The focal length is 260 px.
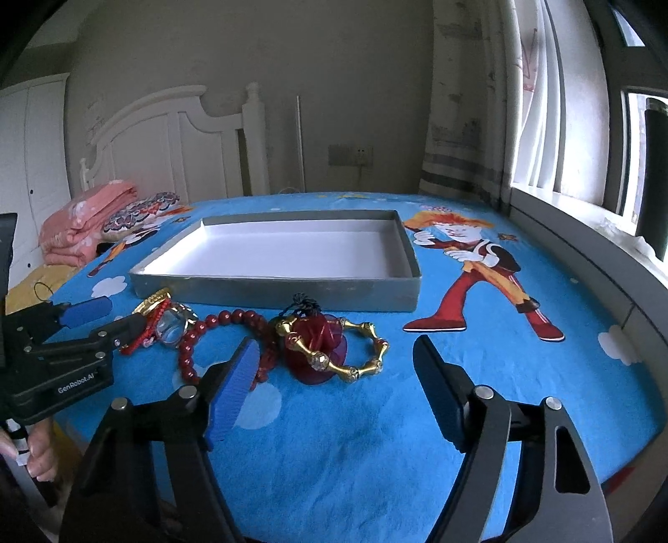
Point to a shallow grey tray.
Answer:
(267, 293)

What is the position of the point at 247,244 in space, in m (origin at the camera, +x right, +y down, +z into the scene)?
(-0.116, -0.043, 0.326)

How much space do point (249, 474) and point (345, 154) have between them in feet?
3.391

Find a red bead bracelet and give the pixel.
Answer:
(196, 338)

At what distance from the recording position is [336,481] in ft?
0.310

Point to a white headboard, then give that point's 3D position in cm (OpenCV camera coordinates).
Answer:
(167, 138), at (-82.1, -67.9, 92.7)

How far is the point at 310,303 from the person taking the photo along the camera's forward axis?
176 mm

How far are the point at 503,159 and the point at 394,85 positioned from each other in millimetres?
617

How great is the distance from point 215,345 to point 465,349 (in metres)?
0.184

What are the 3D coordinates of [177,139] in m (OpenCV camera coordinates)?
(-0.756, -0.660, 0.932)

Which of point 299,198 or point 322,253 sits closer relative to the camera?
point 322,253

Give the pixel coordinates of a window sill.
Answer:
(585, 234)

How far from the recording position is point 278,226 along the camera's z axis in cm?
35.4

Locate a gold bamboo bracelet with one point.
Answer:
(368, 355)

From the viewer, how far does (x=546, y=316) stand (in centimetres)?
17.9

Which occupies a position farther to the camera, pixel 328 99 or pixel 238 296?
pixel 328 99

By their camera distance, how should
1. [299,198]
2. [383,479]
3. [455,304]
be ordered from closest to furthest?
1. [383,479]
2. [455,304]
3. [299,198]

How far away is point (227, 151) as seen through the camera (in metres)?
0.956

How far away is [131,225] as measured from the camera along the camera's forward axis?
2.301 ft

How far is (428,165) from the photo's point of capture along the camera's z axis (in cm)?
69.8

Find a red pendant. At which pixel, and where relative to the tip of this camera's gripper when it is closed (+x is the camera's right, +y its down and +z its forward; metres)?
[322, 334], offset (-0.009, -0.003, 0.018)

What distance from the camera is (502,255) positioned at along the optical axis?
0.946 feet

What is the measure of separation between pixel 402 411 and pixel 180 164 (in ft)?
4.351
